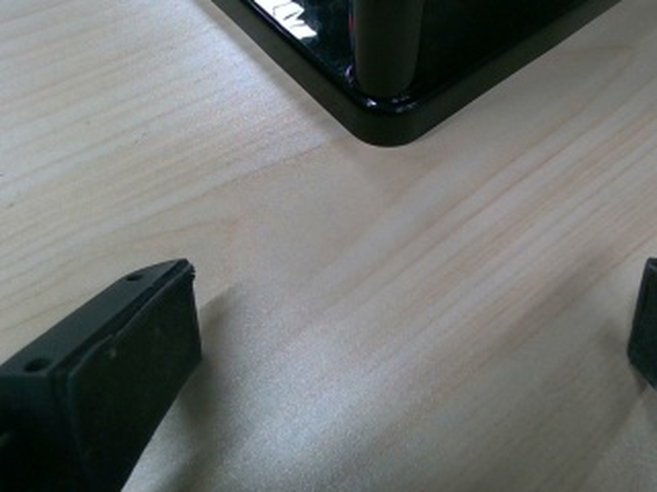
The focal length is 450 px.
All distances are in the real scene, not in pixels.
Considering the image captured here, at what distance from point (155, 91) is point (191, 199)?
42 mm

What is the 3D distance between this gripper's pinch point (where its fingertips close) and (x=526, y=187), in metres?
0.039

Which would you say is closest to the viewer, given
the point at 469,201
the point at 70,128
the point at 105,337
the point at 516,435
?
the point at 105,337

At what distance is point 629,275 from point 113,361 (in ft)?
0.355

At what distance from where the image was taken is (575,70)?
5.09 inches

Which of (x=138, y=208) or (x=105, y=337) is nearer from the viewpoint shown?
(x=105, y=337)

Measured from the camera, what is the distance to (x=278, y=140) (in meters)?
0.125

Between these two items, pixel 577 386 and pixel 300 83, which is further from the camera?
pixel 300 83

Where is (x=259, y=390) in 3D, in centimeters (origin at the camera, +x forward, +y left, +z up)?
(9.6, 1.4, -3.1)

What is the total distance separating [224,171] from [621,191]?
10.5cm

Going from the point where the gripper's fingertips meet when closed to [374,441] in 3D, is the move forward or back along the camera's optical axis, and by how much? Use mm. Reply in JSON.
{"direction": "back", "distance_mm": 22}

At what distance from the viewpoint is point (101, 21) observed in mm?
152

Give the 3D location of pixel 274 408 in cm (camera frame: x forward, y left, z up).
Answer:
(9.5, 1.1, -3.4)

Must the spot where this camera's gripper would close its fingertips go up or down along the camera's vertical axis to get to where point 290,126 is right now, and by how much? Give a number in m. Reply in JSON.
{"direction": "up", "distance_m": 0.041}

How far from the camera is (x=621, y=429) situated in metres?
0.086

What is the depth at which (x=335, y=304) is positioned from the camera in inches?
4.07

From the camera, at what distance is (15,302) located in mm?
110

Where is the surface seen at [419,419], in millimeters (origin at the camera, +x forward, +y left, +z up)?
(91, -19, -36)

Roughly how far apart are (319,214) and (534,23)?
85 millimetres

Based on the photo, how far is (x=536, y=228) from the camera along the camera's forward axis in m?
0.108

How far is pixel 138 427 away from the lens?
0.230 ft

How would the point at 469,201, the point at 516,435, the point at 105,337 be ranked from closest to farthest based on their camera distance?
the point at 105,337 → the point at 516,435 → the point at 469,201

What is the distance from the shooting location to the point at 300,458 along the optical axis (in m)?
0.090

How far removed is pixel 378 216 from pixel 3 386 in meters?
0.080

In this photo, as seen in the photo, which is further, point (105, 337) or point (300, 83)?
point (300, 83)

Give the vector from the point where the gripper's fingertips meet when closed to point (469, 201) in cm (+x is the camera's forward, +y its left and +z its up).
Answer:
(0.0, -1.6, 1.9)

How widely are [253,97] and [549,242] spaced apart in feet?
0.301
